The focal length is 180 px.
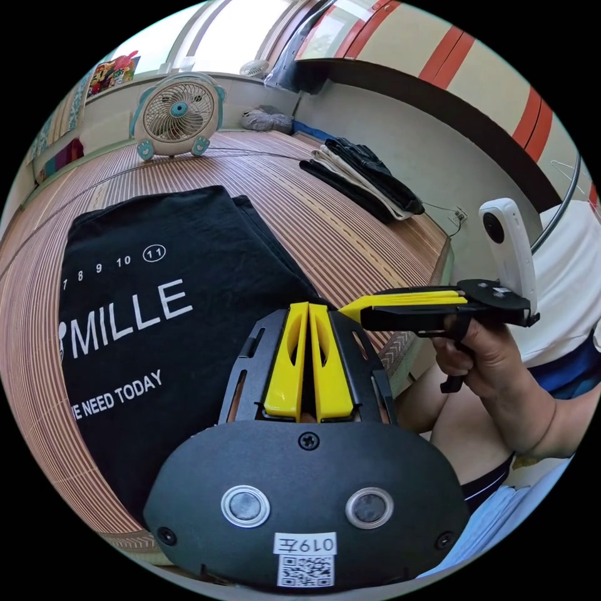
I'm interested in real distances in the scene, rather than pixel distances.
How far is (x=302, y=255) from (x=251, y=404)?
273 millimetres

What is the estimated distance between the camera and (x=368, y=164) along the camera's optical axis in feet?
1.520

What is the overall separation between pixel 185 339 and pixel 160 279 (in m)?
0.088

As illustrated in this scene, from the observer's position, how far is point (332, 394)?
0.222 feet

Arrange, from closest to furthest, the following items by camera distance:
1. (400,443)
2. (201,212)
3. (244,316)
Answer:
(400,443) → (244,316) → (201,212)

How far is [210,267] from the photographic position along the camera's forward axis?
0.210 m

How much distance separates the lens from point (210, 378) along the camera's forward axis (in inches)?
5.88

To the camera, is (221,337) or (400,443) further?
(221,337)

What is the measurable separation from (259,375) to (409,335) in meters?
0.305

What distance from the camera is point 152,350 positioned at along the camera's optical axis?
13.9cm

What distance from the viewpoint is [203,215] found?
0.784 ft

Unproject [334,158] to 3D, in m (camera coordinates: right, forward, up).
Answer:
(0.115, 0.511, 0.541)

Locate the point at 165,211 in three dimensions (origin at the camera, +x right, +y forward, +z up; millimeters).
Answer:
(-227, 214, 157)

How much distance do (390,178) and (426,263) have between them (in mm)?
305

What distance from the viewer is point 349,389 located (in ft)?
0.227

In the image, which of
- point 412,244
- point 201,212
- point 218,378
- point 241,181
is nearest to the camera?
point 218,378

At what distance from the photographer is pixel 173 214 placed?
0.219 meters

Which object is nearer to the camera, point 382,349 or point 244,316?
point 244,316

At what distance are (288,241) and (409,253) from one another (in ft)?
1.314

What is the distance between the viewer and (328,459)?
0.041m

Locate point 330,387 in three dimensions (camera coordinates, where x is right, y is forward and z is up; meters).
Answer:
(0.012, 0.070, -0.034)

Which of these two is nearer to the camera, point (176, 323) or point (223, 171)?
point (176, 323)

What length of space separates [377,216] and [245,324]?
560 mm
